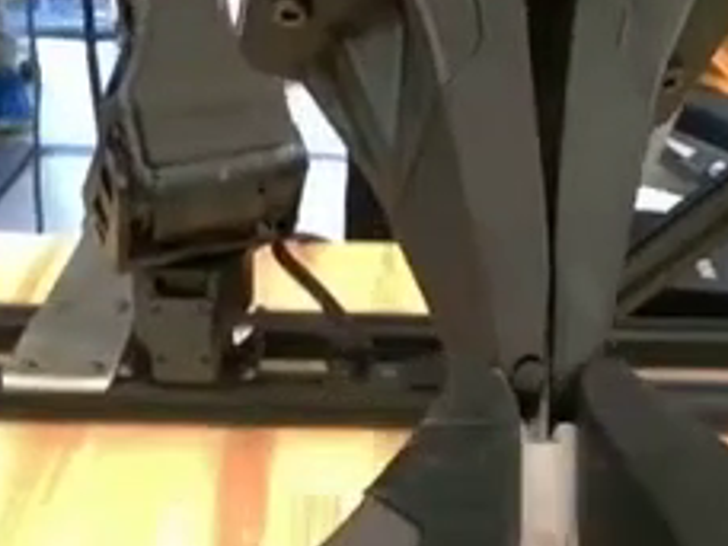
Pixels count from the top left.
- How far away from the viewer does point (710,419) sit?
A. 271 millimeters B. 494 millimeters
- B.
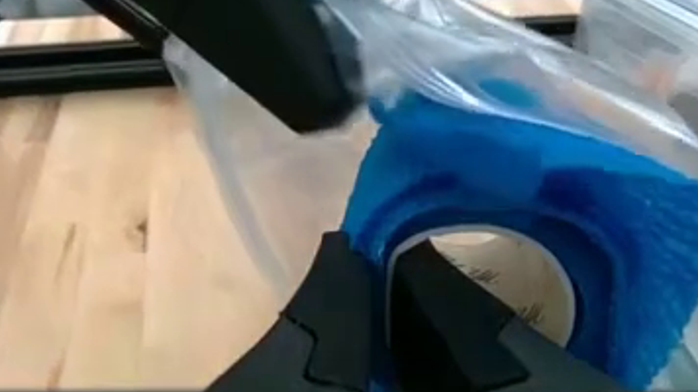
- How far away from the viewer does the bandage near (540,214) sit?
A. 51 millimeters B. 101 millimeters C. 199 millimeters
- B.
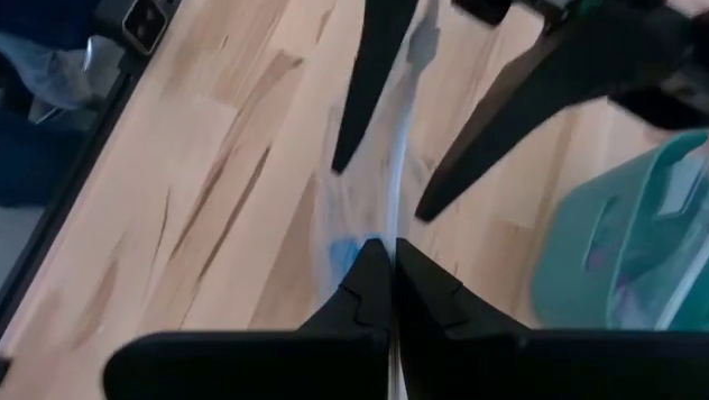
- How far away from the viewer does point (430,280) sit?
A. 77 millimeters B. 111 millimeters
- A.
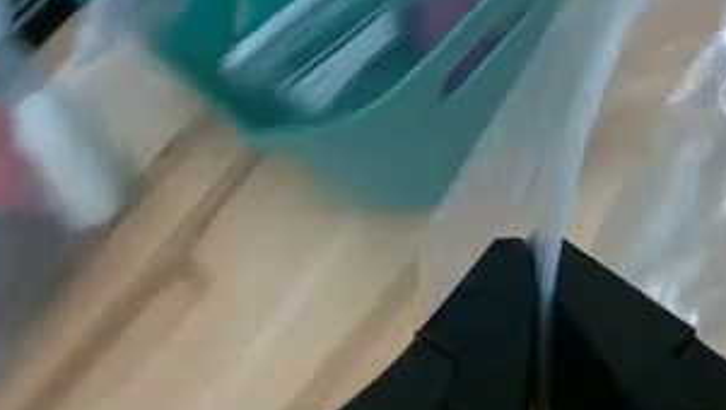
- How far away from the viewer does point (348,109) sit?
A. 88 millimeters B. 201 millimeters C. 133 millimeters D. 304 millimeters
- D.
